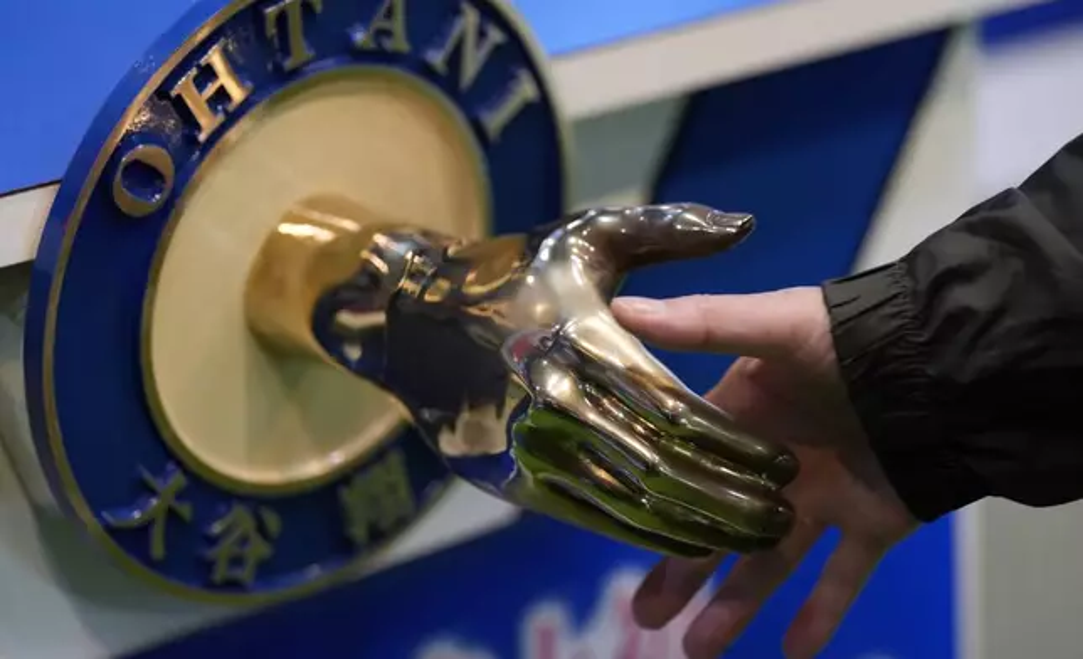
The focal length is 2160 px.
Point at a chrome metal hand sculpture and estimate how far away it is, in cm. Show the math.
Position in the image: (530, 365)
Endpoints: (278, 234), (787, 506)
Apparent size = sqrt((787 - 278)^2 + (506 - 234)^2) = 577 px
Real size ≈ 21.2 cm
Depth = focal length * real size / apparent size = 2160 * 21.2 / 577 = 79.4 cm
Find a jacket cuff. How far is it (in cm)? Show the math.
Position in the image: (897, 390)
Endpoints: (856, 276), (940, 515)
Apparent size = sqrt((940 - 856)^2 + (515 - 276)^2) = 253 px
Real size ≈ 10.4 cm
Depth = focal length * real size / apparent size = 2160 * 10.4 / 253 = 88.8 cm
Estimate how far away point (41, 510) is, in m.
0.844
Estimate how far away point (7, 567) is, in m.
0.836
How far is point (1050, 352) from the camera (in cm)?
86.8
